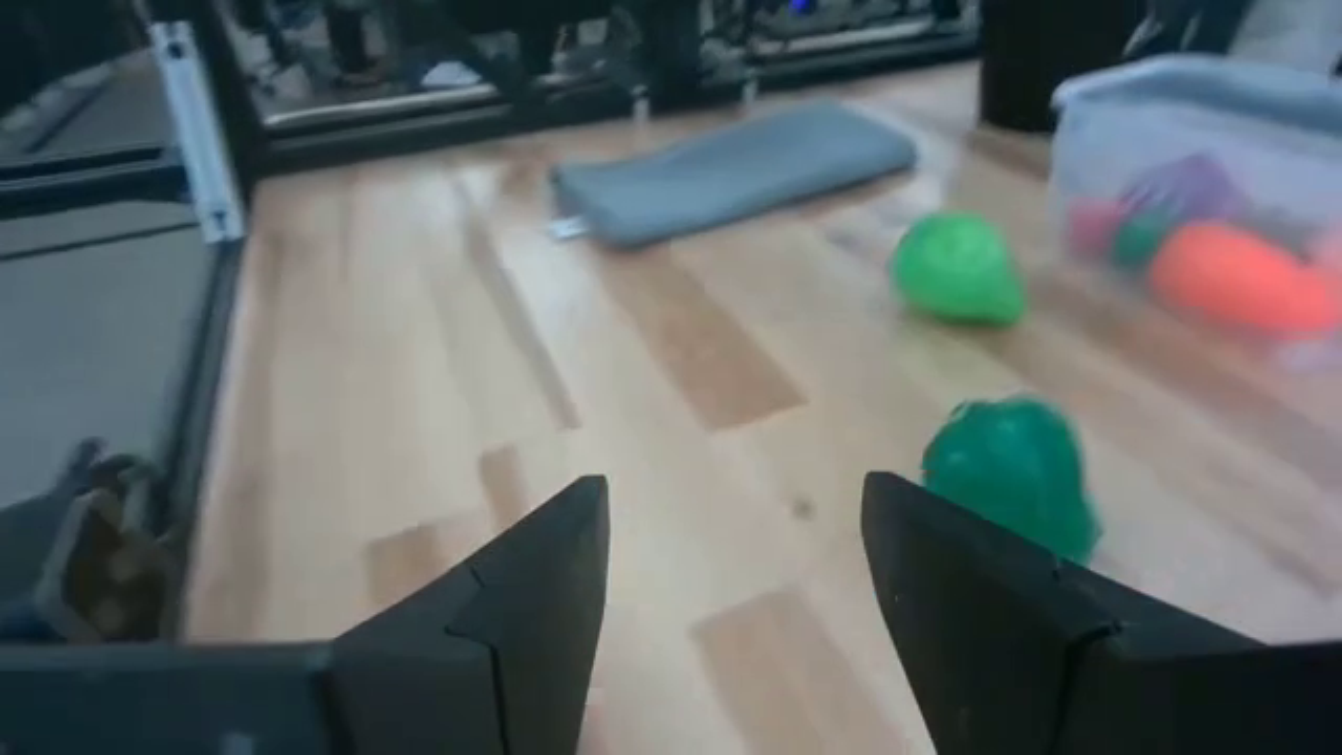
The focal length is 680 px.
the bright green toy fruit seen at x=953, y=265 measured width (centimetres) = 5
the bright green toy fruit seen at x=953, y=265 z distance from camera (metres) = 0.30
